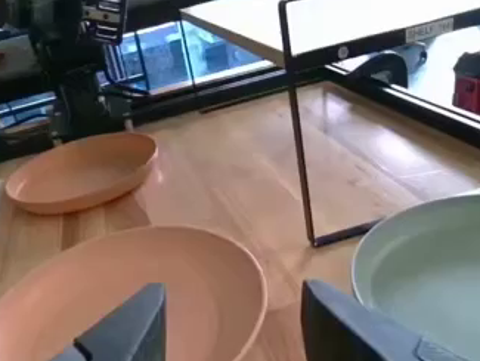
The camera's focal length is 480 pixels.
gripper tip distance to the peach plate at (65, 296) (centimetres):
29.5
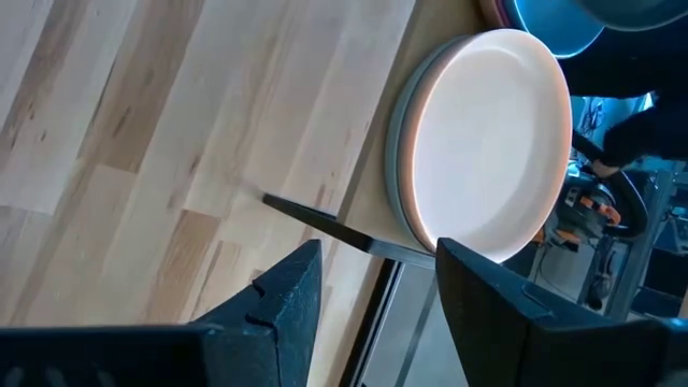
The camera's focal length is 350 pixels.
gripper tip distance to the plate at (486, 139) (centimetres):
22.1
